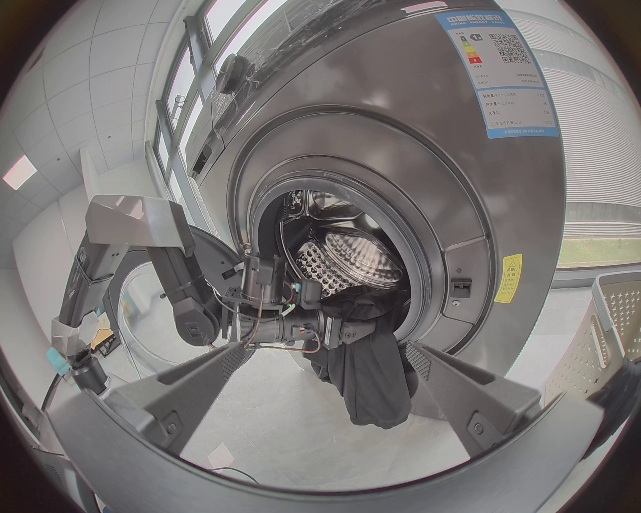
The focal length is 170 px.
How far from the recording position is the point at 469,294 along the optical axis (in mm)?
147

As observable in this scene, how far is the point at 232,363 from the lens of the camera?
0.080 meters

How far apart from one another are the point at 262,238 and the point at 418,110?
1.013 ft

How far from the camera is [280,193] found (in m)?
0.229

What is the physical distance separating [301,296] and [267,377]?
0.640 meters

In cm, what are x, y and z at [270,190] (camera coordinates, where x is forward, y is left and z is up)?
(23.6, 7.4, 9.5)

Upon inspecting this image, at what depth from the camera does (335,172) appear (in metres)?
0.174

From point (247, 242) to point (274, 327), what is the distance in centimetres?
21.7

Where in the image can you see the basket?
(618, 313)

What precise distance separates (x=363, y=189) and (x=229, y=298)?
8.00 inches

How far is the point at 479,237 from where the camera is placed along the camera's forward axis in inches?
4.74

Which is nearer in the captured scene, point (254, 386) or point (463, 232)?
point (463, 232)

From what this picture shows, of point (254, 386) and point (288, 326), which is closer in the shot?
point (288, 326)

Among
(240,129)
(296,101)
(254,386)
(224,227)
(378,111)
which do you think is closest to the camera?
(378,111)

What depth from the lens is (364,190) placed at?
16.8 centimetres

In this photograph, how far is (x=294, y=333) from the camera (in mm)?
227

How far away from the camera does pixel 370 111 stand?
0.119m

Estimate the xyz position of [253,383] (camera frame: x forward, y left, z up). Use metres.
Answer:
(0.613, 0.291, -0.551)
